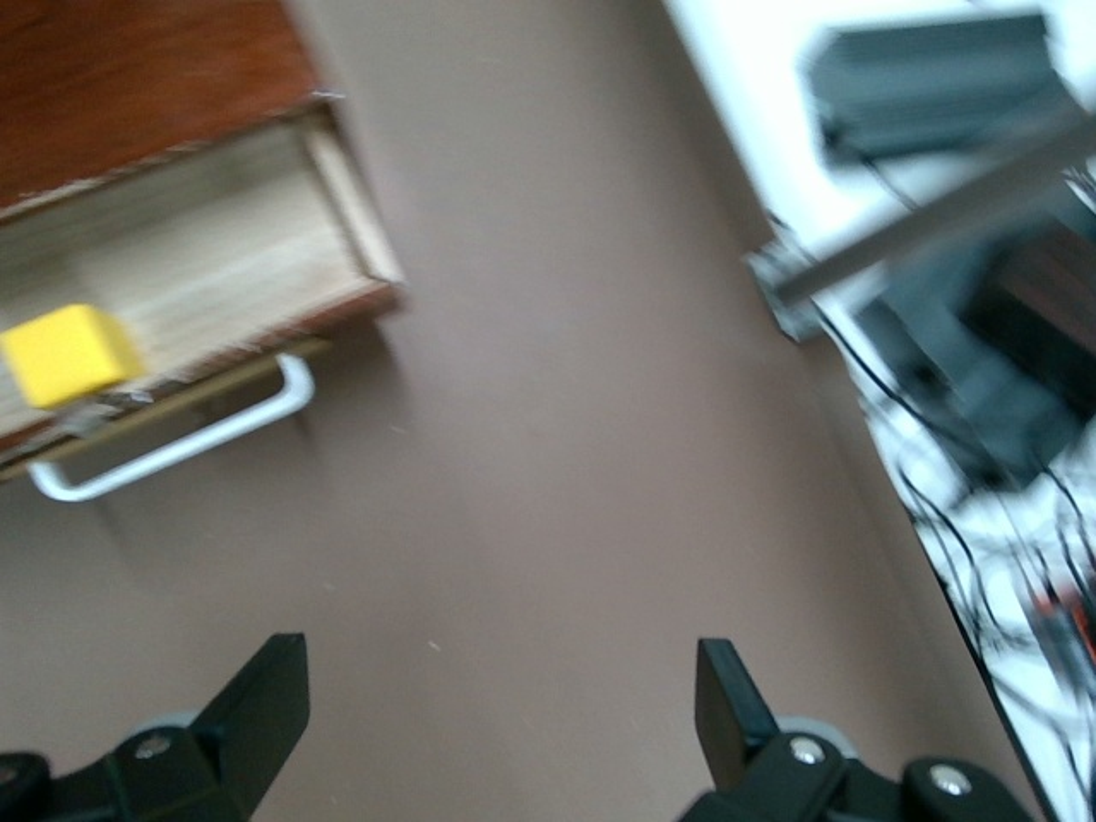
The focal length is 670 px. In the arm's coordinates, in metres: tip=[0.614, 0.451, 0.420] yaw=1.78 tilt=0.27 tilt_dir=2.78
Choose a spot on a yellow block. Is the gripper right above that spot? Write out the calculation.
Yellow block: pixel (74, 351)
Spot straight below the gripper: (464, 534)
Gap right in the picture ≈ -0.236 m
Gap up in the picture ≈ 0.123 m
Picture right, in the arm's axes = (cos(yaw), sin(yaw)) = (cos(1.78), sin(1.78)) = (-0.208, 0.978)
Picture up, in the arm's axes = (-sin(yaw), cos(yaw)) = (-0.978, -0.208)
Move = gap right × picture right + gap up × picture up = -0.236 × (-0.208, 0.978) + 0.123 × (-0.978, -0.208) = (-0.071, -0.256) m
Goal = tip + move = (0.614, 0.451) + (-0.071, -0.256) = (0.543, 0.195) m
Length of the move = √((-0.071)² + (-0.256)²) = 0.266 m
Lined up (within 0.02 m)? 0.266 ≥ 0.02, so no
